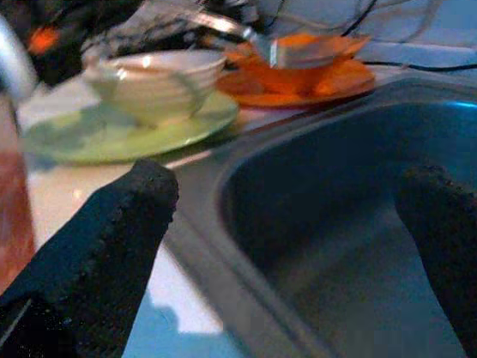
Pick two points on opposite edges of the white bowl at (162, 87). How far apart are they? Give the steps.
Real span ≈ 12.1 cm
Edge pixels: (99, 96), (215, 81)
Span in pixels = √((215 - 99)² + (96 - 81)²) = 117 px
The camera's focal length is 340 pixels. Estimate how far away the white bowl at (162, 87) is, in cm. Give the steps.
Depth = focal length × real span / span in pixels = 340 × 12.1 / 117 = 35.2 cm
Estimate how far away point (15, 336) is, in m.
0.049
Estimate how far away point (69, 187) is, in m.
0.298
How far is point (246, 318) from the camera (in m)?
0.161
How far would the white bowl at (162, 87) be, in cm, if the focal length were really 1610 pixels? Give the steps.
Depth = focal length × real span / span in pixels = 1610 × 12.1 / 117 = 166.5 cm
